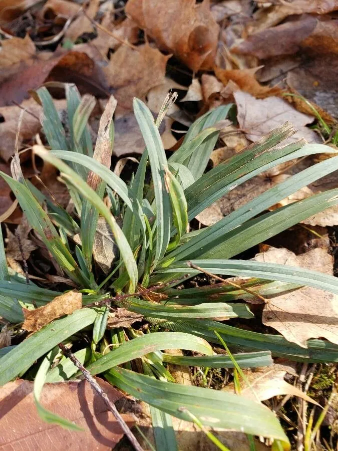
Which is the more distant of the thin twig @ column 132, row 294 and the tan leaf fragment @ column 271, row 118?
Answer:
The tan leaf fragment
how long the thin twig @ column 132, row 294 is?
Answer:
About 7.4 centimetres
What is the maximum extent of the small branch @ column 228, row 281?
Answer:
About 5.8 centimetres
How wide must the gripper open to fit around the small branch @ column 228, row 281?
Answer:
About 0.2 centimetres
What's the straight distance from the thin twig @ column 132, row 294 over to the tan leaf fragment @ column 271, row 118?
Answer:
About 22.5 centimetres
